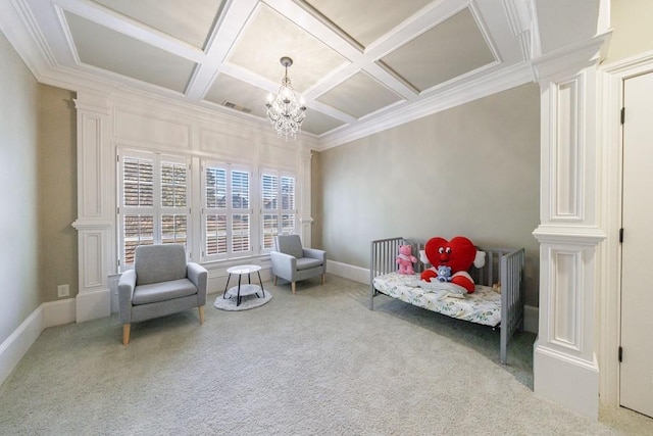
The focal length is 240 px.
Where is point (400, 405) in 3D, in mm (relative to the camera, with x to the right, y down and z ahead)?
(485, 1230, 1571)

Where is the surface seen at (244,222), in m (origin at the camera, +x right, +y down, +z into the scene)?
(-1.44, 0.07, 4.21)

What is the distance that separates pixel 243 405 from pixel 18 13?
3.40m

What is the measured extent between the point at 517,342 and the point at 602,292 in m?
1.06

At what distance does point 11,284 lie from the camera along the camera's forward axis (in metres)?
2.03

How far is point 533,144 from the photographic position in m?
2.57

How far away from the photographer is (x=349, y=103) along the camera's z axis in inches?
139

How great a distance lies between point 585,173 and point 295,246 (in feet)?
12.2

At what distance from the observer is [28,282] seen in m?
2.34

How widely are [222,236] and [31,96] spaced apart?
8.28 feet

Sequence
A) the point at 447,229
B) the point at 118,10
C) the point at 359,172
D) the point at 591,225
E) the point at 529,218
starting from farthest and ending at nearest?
the point at 359,172 → the point at 447,229 → the point at 529,218 → the point at 118,10 → the point at 591,225

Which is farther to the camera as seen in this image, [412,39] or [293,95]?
[293,95]

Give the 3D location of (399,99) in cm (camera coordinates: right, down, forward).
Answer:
(103, -167, 338)

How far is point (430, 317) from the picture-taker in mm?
2887

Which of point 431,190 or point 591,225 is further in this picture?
point 431,190

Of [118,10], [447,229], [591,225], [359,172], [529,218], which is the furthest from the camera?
[359,172]

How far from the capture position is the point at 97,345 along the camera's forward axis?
2277mm

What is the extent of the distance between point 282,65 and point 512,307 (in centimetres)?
337

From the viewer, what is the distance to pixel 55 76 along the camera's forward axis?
266cm

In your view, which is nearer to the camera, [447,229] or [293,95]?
[293,95]

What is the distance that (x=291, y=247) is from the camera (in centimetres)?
434

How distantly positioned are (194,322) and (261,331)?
2.79ft

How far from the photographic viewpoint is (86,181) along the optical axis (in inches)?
112
